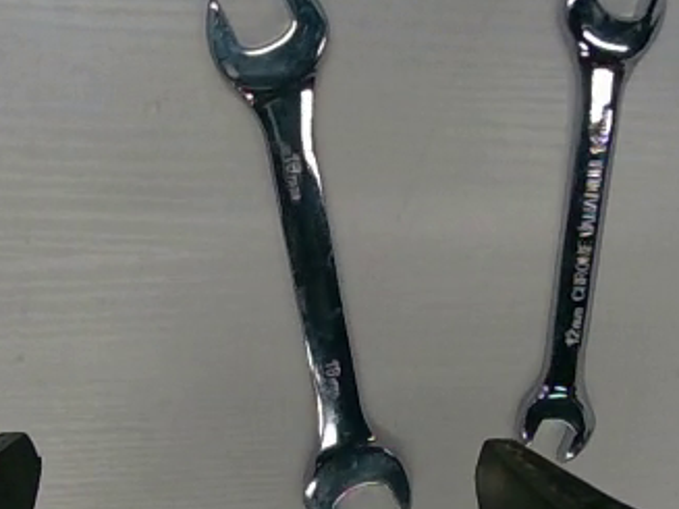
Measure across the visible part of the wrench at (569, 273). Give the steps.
Physical span ≈ 12.1 cm
Endpoints: (545, 421), (613, 15)
Span in pixels = √((613 − 545)² + (421 − 15)²) = 412 px
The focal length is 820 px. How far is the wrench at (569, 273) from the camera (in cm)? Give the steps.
Distance from the camera = focal length × physical span / span in pixels = 820 × 12.1 / 412 = 24.1 cm
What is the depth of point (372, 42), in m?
0.225
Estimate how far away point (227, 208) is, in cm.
23.5
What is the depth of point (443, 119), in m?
0.232
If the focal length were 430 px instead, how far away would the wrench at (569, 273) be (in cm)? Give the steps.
Distance from the camera = focal length × physical span / span in pixels = 430 × 12.1 / 412 = 12.6 cm
